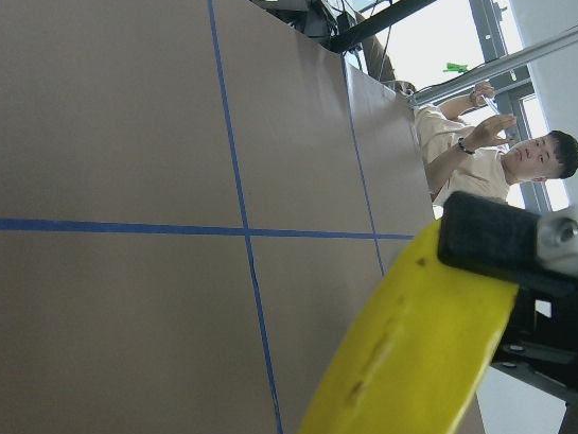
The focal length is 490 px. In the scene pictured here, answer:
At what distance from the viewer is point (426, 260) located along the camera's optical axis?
0.14 metres

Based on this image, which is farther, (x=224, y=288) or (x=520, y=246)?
(x=224, y=288)

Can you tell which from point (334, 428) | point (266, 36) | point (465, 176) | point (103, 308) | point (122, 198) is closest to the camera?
point (334, 428)

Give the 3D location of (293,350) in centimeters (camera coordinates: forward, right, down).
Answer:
(68.5, 0.6, 18.7)

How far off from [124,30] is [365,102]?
0.65m

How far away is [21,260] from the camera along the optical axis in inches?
16.59

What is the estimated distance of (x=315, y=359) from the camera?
72.3 cm

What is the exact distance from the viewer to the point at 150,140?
57.3cm

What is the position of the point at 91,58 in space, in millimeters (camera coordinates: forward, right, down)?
(535, -211, -169)

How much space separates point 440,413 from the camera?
0.13m

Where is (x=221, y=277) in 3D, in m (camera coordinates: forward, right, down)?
(0.608, -0.084, 0.075)

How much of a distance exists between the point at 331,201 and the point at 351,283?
0.496 ft

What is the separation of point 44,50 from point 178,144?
0.17 metres

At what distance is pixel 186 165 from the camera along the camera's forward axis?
0.61 metres

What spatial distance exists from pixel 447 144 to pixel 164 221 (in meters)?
1.65

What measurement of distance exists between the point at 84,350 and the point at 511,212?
16.28 inches

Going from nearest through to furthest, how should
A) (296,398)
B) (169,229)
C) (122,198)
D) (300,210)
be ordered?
(122,198), (169,229), (296,398), (300,210)

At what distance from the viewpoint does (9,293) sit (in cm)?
40.6

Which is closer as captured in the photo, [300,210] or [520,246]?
[520,246]

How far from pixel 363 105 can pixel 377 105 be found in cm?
7.9

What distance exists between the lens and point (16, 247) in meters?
0.42

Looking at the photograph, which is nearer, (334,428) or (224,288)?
(334,428)

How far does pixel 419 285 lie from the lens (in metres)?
0.14
